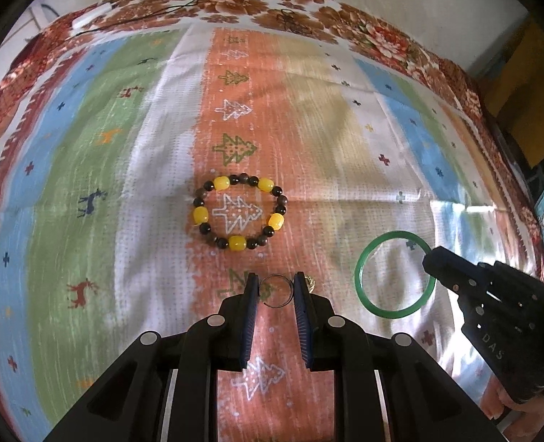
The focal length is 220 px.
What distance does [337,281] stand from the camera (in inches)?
7.20

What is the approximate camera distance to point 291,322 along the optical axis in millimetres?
160

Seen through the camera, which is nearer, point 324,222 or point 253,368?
point 253,368

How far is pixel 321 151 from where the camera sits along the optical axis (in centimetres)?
23.4

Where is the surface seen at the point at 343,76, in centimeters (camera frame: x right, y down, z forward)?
(12.9, -26.6, 32.8)

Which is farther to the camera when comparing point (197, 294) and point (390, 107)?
point (390, 107)

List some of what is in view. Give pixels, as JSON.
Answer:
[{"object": "thin metal ring", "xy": [279, 275]}, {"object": "green bangle", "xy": [362, 280]}]

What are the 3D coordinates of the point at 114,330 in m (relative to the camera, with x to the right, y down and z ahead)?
(-0.120, 0.082, 0.121)

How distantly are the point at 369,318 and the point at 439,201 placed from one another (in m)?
0.210

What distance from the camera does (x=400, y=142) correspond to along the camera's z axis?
28.6 centimetres

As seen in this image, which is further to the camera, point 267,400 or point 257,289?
point 267,400

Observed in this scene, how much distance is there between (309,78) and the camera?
29.4cm

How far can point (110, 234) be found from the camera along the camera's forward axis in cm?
14.8

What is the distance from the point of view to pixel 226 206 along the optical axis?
0.608 ft

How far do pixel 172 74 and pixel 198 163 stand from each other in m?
0.168

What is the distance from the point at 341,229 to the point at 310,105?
0.174 m

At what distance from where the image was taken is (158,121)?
0.201m

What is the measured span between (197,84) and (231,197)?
175mm
